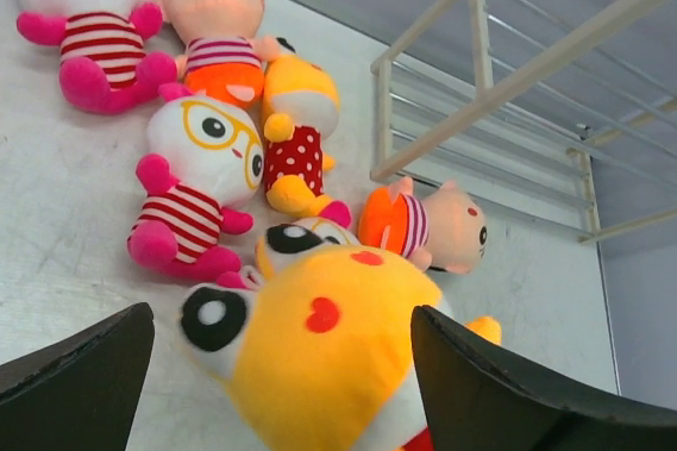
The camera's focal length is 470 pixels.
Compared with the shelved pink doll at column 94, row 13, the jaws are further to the right in the image.
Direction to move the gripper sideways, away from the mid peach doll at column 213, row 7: right.
